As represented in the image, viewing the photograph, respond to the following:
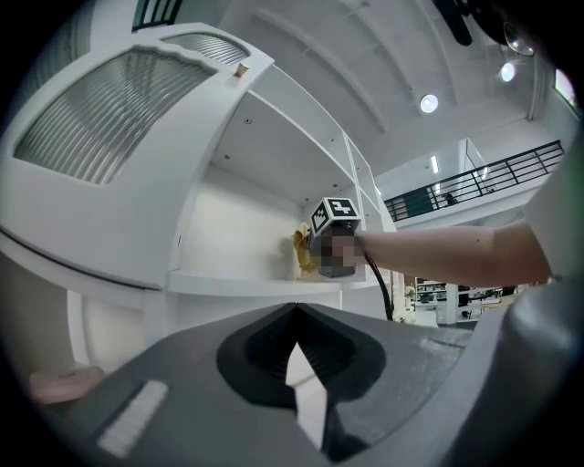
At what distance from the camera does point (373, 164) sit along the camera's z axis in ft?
11.841

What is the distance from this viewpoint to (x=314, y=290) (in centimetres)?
18.8

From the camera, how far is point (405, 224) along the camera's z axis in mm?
3219

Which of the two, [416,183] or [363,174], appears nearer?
[363,174]

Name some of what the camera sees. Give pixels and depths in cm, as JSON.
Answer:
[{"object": "cloth", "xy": [301, 251], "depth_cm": 42.0}]

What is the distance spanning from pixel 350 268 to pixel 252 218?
12.23 inches

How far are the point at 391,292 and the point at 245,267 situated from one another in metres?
1.443

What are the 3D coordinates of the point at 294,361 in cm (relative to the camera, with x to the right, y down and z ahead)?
(0.1, 47.1, 40.3)

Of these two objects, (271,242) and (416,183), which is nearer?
(271,242)

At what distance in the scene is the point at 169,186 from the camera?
81mm

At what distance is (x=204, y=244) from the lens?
308 millimetres

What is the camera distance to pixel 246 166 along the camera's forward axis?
36.4 centimetres

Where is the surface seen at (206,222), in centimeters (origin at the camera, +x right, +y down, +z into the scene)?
(-22.6, -3.3, 32.0)

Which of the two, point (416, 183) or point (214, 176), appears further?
point (416, 183)

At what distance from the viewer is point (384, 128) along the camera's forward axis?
2519 millimetres

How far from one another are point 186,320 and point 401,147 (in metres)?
4.916

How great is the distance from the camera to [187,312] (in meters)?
0.255

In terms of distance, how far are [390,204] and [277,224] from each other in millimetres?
4415
